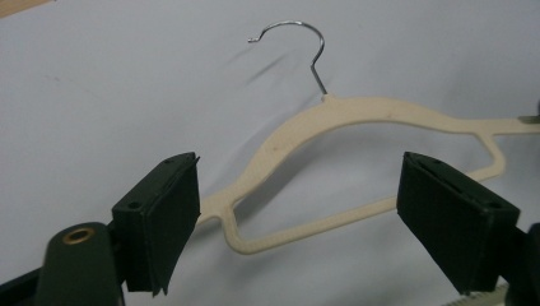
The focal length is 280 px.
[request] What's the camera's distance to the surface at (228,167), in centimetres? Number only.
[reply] 17.3
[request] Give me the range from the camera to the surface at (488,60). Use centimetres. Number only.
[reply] 25.6
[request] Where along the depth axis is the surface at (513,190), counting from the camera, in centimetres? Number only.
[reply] 18.1
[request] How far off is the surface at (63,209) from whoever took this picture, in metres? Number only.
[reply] 0.150
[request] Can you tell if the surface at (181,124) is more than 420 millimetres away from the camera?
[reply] No
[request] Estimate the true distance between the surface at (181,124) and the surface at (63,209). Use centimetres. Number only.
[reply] 8.3
